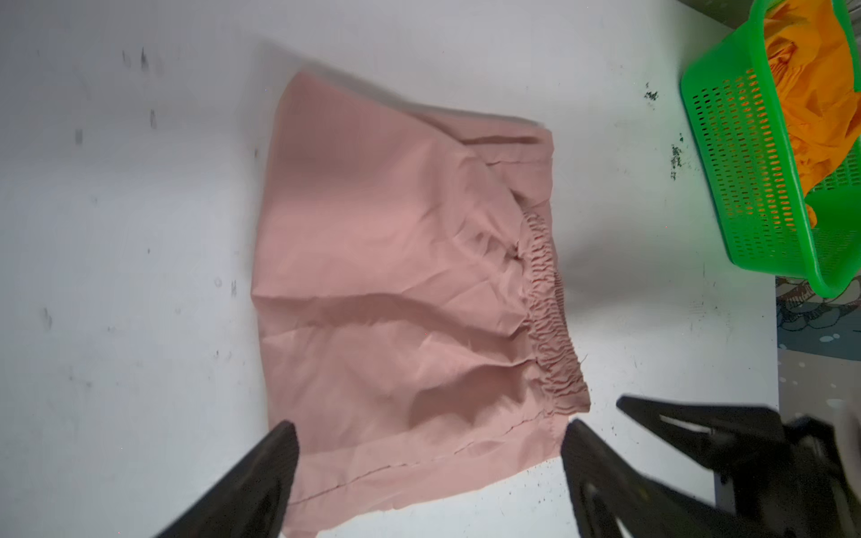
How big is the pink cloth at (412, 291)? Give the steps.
True size ≈ 29.0 cm
Edges: (387, 108), (441, 497)
Size in pixels = √((441 − 387)² + (497 − 108)²) = 393 px
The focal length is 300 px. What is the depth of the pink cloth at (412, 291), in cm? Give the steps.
Depth = focal length × true size / size in pixels = 300 × 29.0 / 393 = 22.1 cm
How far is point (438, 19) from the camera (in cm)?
28.8
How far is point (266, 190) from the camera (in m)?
0.20
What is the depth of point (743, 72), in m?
0.35
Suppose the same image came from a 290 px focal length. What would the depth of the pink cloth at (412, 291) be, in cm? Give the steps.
Depth = focal length × true size / size in pixels = 290 × 29.0 / 393 = 21.4 cm
